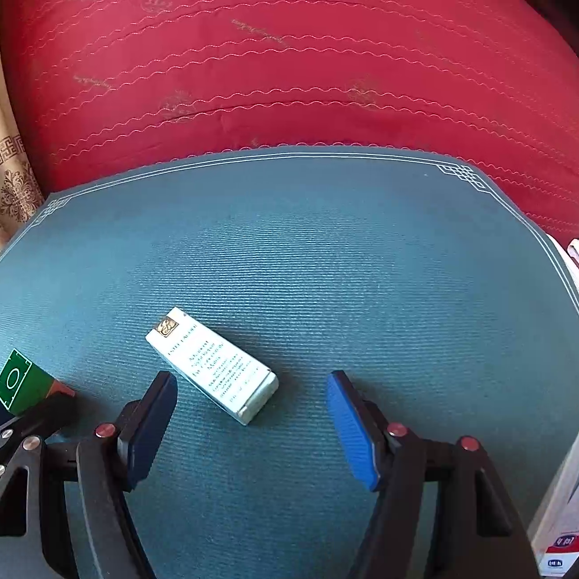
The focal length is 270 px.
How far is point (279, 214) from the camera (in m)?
0.224
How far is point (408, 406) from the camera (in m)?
0.110
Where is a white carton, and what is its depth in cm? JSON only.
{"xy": [210, 363], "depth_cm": 11.5}
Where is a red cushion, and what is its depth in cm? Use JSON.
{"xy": [278, 80], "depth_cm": 32.3}
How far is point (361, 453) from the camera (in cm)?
7.2
